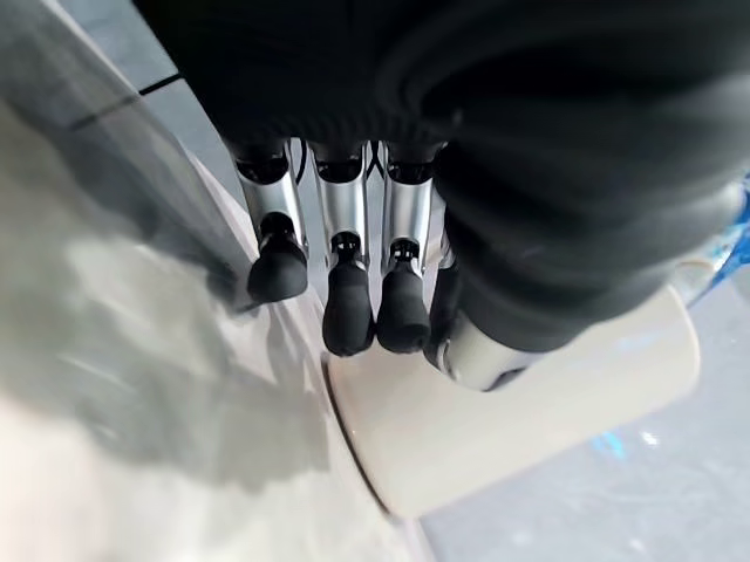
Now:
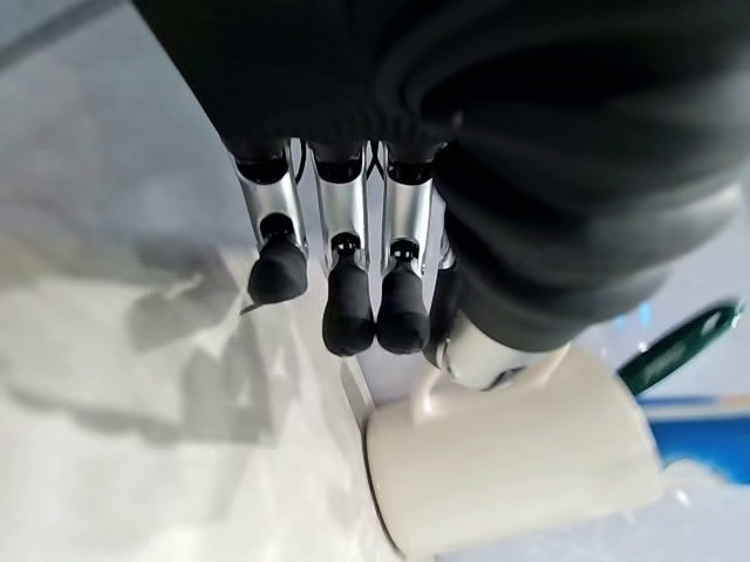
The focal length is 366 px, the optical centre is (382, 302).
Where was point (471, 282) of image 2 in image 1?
on the gripper
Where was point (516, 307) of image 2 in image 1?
on the gripper
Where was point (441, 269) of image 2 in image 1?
on the gripper
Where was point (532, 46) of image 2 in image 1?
on the gripper
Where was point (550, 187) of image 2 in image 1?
on the gripper
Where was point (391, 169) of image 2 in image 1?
on the gripper
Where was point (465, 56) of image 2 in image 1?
on the gripper
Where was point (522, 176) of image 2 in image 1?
on the gripper
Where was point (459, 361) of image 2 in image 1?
on the gripper
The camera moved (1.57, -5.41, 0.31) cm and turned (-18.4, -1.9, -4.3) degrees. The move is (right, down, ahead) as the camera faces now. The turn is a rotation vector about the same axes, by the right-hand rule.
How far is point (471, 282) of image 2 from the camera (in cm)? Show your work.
Same point in image 1: it moves with the camera, so can't triangulate
Estimated depth ≈ 8.5 cm
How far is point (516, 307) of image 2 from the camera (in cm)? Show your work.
Same point in image 1: it moves with the camera, so can't triangulate
Estimated depth ≈ 7.9 cm
